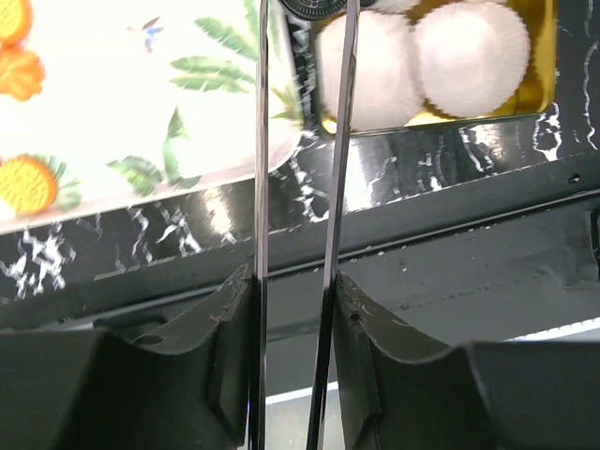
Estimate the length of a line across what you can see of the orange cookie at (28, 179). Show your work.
Actual size: about 5.0 cm
Edge pixels: (28, 156), (28, 213)
Size in pixels = 213 - 156 = 57 px
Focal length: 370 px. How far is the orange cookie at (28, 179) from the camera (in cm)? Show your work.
Distance = focal length * actual size / size in pixels = 370 * 5.0 / 57 = 32.5 cm
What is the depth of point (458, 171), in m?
0.324
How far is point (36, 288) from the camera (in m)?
0.348
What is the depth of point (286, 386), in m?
0.364
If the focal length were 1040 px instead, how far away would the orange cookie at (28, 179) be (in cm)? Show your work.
Distance = focal length * actual size / size in pixels = 1040 * 5.0 / 57 = 91.2 cm
